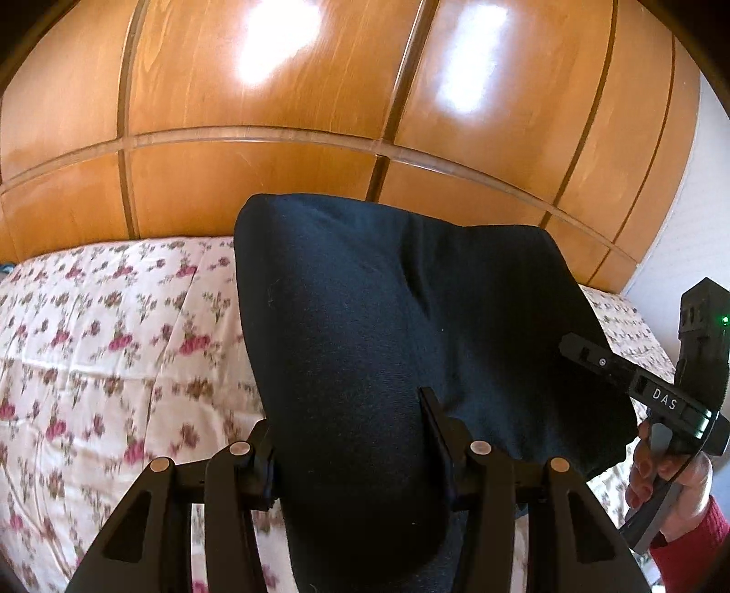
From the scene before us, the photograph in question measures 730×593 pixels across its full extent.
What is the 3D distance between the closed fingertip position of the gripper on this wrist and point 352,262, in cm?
6.3

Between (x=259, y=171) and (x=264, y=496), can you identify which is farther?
(x=259, y=171)

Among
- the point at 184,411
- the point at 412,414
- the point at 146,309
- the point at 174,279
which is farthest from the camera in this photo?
the point at 174,279

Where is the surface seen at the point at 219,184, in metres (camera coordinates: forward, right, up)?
(0.323, -0.193, 0.184)

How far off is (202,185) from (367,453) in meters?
0.393

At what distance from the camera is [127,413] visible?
0.161 metres

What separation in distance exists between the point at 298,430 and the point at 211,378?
162 millimetres

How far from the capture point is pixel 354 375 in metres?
0.098

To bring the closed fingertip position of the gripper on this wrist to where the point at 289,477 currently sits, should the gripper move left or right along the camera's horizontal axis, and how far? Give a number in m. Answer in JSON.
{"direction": "left", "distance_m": 0.021}

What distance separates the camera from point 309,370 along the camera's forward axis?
0.314ft

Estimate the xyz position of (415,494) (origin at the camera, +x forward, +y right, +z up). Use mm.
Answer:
(76, 18, -56)

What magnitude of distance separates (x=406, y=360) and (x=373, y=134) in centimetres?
33.7

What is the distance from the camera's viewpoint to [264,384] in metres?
0.099

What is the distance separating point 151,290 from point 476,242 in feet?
1.073

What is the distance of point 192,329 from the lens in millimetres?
235

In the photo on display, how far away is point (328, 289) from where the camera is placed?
118mm

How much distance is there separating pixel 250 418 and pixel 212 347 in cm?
7.8

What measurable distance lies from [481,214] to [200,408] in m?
0.498

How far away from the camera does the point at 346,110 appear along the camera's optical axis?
28.9 cm

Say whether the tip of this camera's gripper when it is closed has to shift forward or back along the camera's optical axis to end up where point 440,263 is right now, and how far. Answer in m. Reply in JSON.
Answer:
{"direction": "forward", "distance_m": 0.043}

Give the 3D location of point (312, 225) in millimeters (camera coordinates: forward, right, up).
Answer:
(152, -26, 52)

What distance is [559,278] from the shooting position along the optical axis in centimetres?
18.3

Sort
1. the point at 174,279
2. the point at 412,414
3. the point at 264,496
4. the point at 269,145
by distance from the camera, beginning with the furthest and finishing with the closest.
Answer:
the point at 269,145
the point at 174,279
the point at 412,414
the point at 264,496

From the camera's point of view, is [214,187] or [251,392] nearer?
[251,392]

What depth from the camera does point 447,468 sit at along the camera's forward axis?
70mm

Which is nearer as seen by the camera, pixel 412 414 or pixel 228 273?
pixel 412 414

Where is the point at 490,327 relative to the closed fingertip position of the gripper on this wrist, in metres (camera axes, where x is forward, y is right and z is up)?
(0.035, 0.084, 0.029)
